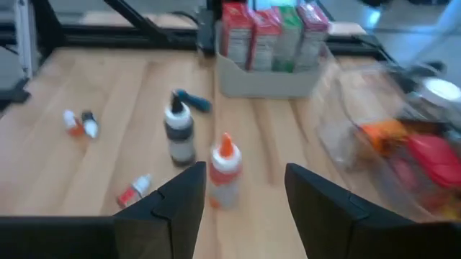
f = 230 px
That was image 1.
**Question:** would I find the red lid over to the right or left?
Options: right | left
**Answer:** right

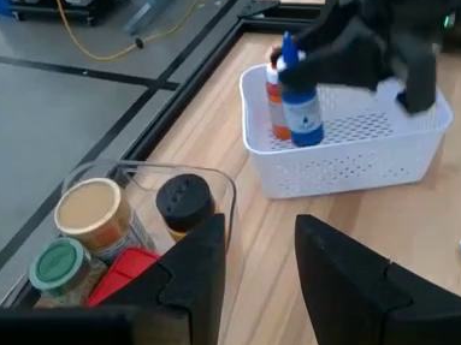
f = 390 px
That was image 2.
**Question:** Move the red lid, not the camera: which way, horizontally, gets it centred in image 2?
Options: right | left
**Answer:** right

